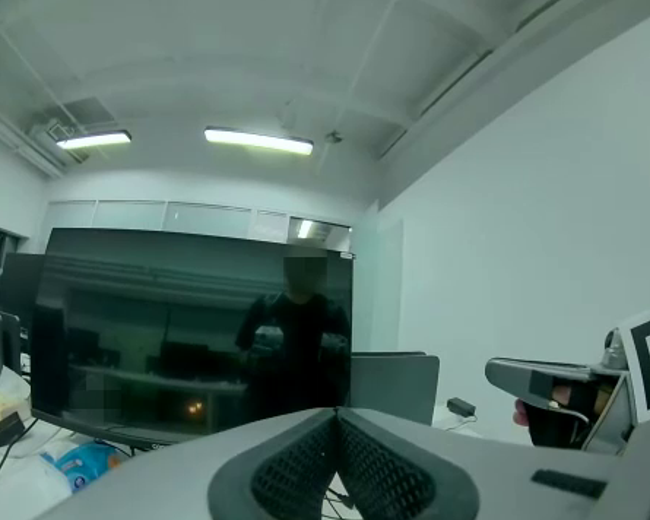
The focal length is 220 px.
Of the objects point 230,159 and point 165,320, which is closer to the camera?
point 165,320

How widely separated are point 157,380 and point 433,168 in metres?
2.70

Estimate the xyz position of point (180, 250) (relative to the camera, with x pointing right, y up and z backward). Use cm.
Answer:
(-26.2, 2.5, -36.9)

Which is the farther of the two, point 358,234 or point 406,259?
point 358,234

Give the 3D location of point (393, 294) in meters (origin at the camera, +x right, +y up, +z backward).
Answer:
(0.815, -0.394, -2.517)

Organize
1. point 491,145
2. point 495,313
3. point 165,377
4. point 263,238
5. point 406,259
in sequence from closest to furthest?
point 165,377 → point 495,313 → point 491,145 → point 406,259 → point 263,238

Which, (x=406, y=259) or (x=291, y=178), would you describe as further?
(x=291, y=178)

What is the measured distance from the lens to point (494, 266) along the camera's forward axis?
1.32 m

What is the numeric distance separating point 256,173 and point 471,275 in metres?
3.43

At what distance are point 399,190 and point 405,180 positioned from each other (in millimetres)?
187

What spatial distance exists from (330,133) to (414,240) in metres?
1.58

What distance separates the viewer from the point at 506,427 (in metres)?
0.87

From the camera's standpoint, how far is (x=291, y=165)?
3.77 meters

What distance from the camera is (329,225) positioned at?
3.81 metres

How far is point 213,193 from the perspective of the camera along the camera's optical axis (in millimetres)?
3337

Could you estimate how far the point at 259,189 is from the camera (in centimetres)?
354.2

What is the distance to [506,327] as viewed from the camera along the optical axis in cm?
112.4

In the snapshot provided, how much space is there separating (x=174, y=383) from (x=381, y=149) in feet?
15.36

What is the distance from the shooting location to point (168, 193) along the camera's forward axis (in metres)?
3.15

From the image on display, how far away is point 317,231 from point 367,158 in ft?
6.01

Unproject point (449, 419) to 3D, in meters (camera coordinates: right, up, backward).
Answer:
(0.442, -0.551, -0.580)

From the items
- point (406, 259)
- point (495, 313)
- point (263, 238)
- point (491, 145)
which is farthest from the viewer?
point (263, 238)

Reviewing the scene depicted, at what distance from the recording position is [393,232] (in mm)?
2818
